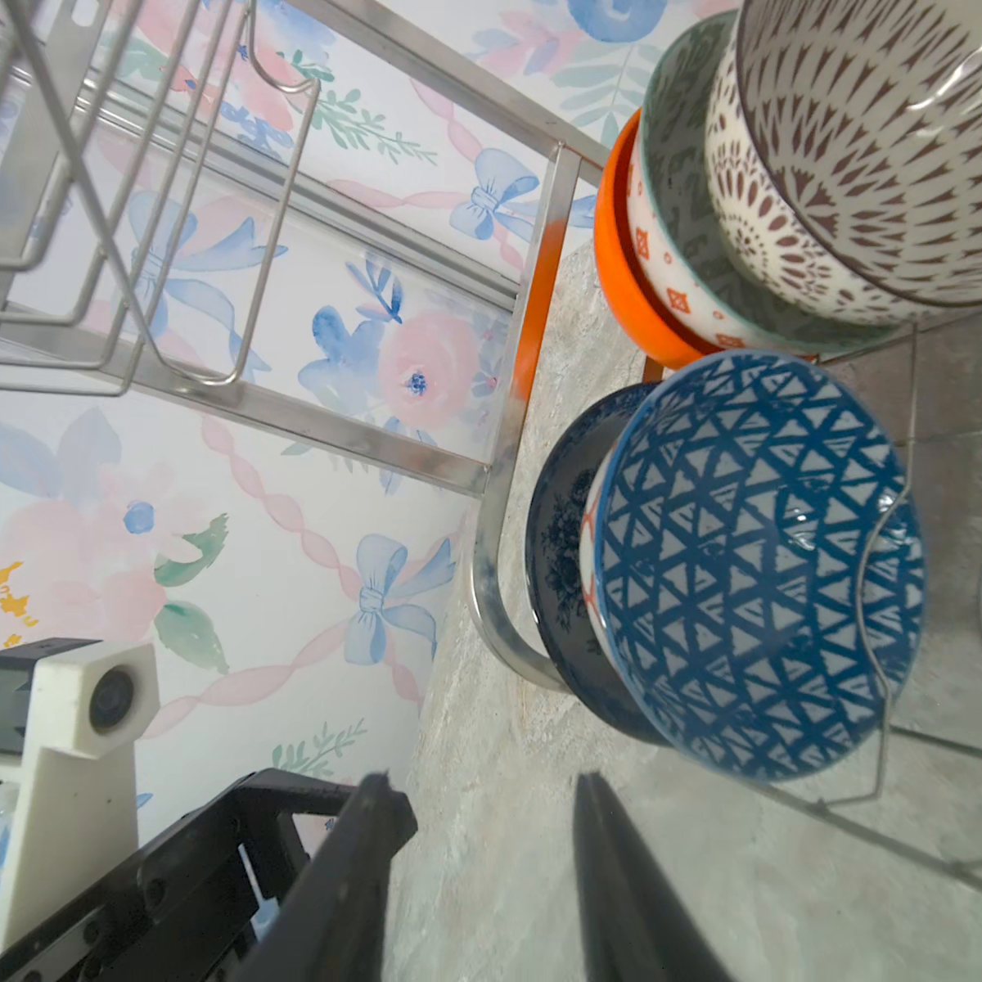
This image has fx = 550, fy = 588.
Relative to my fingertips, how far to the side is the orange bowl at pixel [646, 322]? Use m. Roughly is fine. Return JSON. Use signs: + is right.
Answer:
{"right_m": 0.06}
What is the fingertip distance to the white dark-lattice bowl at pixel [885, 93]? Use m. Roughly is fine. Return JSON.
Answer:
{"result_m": 0.25}
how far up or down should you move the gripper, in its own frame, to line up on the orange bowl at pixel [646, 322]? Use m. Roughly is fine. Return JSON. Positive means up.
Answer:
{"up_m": 0.05}
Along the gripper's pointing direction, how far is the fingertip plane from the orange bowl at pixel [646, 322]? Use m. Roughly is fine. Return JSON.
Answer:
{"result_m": 0.15}
